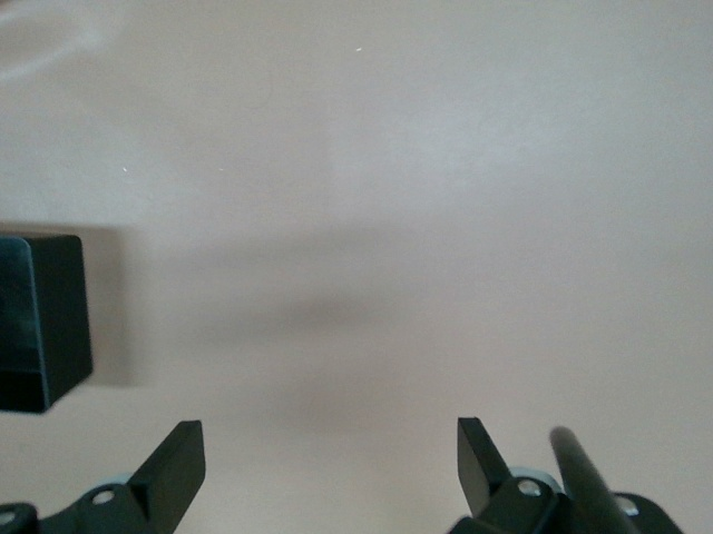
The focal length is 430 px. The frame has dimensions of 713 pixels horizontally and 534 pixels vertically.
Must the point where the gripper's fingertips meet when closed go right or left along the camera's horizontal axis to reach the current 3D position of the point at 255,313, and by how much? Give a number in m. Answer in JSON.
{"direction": "left", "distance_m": 0.140}

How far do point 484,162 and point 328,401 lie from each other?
0.406 metres

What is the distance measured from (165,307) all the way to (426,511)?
1.666ft

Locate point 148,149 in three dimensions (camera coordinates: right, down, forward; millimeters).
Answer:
(-293, -166, 597)

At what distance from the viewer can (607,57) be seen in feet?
1.721

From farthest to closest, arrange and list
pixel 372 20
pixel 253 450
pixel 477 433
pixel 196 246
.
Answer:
1. pixel 253 450
2. pixel 196 246
3. pixel 372 20
4. pixel 477 433

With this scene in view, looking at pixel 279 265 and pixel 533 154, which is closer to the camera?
pixel 533 154

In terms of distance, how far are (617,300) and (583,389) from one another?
0.444 feet

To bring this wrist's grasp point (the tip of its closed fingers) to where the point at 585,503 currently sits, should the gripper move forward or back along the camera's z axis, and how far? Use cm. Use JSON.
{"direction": "back", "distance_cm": 6.0}

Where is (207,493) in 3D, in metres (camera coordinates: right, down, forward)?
(-0.246, 0.366, 0.695)

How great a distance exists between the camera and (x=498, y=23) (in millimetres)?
528

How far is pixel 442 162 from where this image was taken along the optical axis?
1.857 feet

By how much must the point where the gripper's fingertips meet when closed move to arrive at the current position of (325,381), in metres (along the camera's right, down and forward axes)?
(-0.039, 0.107, 0.476)

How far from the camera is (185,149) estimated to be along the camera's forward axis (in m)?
0.592

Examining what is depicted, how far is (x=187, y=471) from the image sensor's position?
0.448 ft

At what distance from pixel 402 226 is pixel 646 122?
0.330 meters

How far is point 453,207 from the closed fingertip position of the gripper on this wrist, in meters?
0.456

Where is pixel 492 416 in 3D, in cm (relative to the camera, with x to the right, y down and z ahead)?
(19.5, 21.6, 62.6)

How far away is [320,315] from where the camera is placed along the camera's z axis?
621 millimetres

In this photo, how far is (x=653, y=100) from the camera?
529 millimetres

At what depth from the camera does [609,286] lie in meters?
0.576

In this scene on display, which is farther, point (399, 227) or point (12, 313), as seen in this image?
point (12, 313)

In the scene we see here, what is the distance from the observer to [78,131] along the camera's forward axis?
601mm

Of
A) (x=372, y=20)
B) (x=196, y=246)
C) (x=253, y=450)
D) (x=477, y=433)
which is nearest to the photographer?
(x=477, y=433)

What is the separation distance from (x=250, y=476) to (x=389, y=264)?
0.410 metres

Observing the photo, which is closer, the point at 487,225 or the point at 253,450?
the point at 487,225

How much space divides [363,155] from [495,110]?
17.7 centimetres
